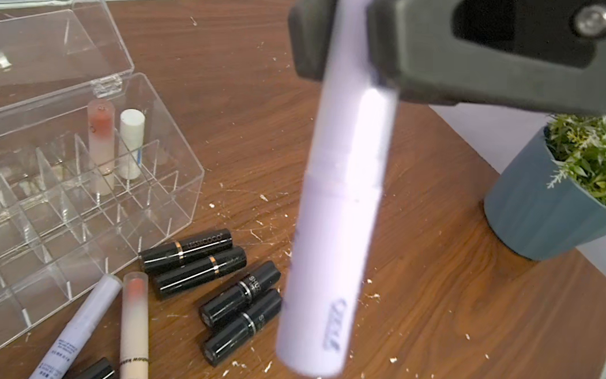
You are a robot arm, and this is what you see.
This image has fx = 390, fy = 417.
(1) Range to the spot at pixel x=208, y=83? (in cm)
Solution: 48.5 centimetres
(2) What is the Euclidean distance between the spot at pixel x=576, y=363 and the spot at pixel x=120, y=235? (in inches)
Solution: 19.4 inches
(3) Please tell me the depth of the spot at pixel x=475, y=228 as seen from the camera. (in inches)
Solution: 20.5 inches
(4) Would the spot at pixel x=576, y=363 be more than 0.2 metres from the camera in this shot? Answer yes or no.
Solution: yes
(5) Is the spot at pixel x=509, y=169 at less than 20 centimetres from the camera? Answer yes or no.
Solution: no
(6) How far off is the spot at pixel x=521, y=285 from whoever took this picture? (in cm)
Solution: 49.4 centimetres
